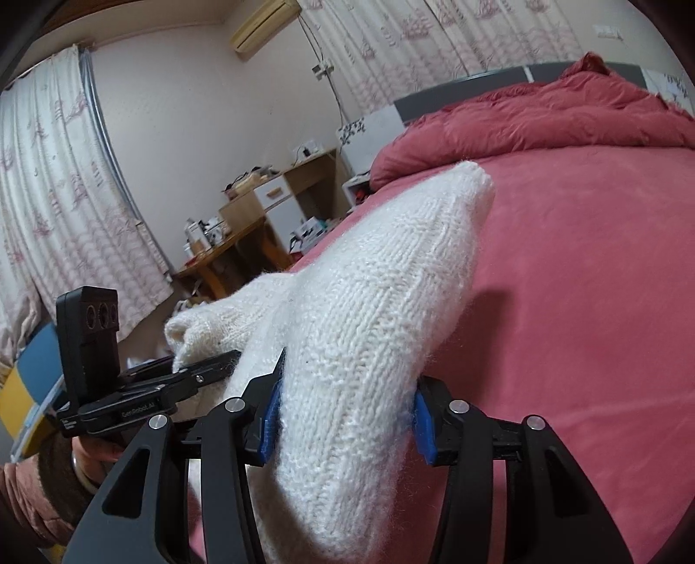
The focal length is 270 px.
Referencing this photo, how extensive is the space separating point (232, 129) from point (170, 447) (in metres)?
2.391

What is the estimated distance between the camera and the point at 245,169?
190.0cm

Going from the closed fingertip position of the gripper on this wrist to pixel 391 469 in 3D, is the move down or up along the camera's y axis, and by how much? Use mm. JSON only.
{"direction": "down", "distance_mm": 30}

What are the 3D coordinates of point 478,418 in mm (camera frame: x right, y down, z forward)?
(41, 40, 70)

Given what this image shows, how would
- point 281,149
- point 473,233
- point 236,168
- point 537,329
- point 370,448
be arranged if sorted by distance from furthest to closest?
point 281,149, point 236,168, point 537,329, point 473,233, point 370,448

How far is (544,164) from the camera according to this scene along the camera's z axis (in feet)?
1.705

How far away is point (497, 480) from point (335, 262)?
170mm

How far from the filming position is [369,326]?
9.4 cm

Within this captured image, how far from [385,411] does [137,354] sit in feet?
5.585

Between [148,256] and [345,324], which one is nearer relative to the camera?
[345,324]

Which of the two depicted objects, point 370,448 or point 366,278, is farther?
point 366,278

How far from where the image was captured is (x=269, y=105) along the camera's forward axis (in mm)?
2018

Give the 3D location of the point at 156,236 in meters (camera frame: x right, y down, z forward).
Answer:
(-1.217, -0.338, 1.358)

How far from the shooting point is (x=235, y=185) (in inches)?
63.89

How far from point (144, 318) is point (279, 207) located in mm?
1097

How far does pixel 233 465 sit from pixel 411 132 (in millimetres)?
1235

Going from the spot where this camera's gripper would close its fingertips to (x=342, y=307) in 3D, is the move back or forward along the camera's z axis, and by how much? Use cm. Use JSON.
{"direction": "back", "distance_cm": 3.0}

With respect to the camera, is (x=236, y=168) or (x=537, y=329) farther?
(x=236, y=168)

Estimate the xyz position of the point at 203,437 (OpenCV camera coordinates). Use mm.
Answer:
(-41, 42, 60)

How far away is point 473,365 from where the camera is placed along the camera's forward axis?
21.0 cm

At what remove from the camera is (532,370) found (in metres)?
0.174

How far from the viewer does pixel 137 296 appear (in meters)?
1.182

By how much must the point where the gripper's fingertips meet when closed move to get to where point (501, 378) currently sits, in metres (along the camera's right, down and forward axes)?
(0.124, 0.037, 0.055)

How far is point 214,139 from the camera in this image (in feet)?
5.468

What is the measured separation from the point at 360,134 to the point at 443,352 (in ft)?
6.359

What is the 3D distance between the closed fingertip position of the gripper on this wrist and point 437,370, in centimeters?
13.0

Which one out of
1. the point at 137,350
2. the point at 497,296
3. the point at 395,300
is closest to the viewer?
the point at 395,300
